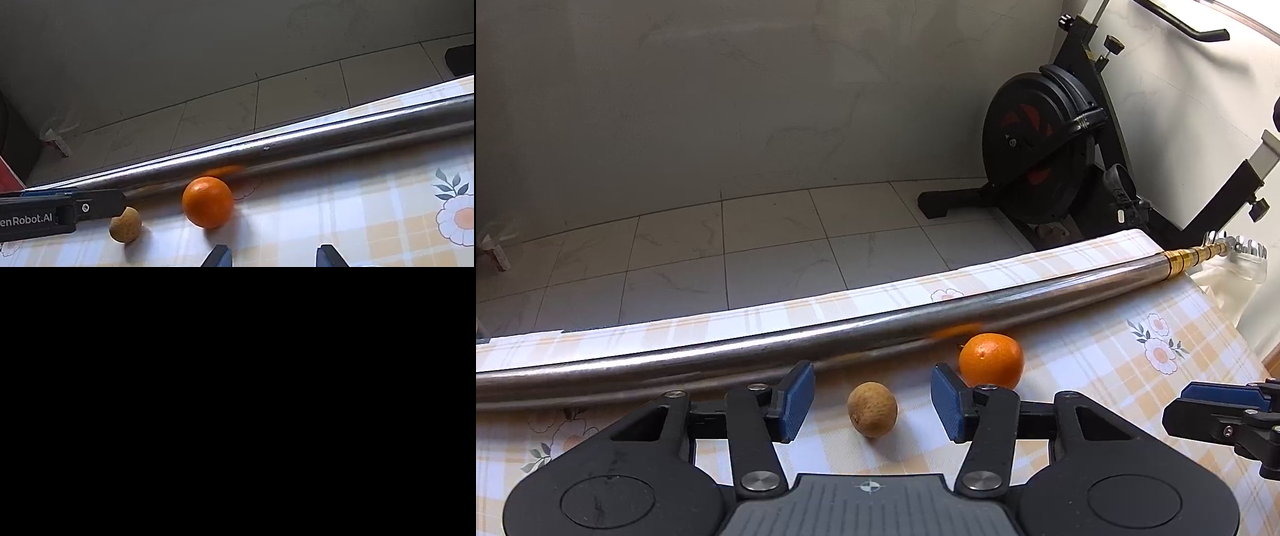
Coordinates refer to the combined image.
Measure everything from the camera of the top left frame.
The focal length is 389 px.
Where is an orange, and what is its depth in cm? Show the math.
Position in the image: (208, 201)
Opposite edges: (200, 177), (215, 228)
Size in pixels = sqrt((215 - 200)**2 + (228 - 177)**2) = 53 px
Physical size ~ 3.7 cm
Distance = focal length * physical size / size in pixels = 389 * 3.7 / 53 = 27.2 cm
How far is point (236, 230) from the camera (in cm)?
26.7
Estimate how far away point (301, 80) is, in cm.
130.0
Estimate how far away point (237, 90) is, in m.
1.390
